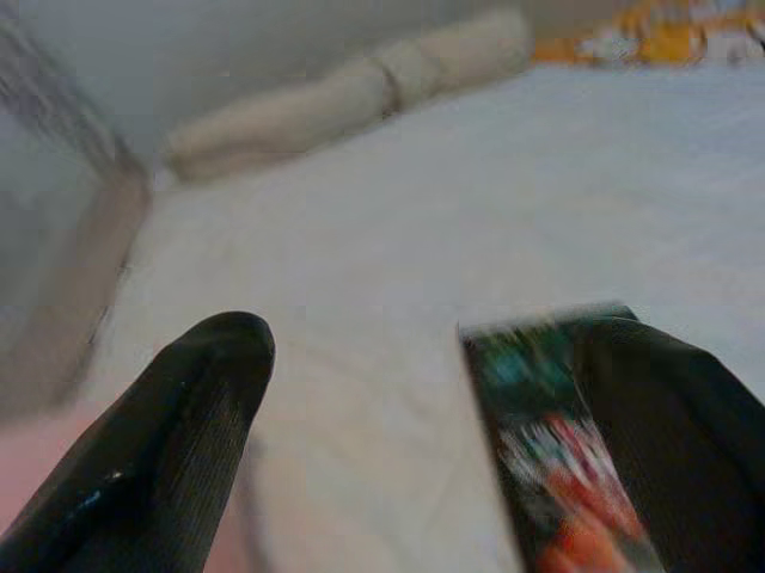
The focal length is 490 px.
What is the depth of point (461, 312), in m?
0.463
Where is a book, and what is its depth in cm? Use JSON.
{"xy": [575, 519], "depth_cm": 27.6}
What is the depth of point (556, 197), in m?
0.603
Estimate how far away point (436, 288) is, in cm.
50.6
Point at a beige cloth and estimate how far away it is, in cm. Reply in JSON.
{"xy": [261, 130], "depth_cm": 93.1}
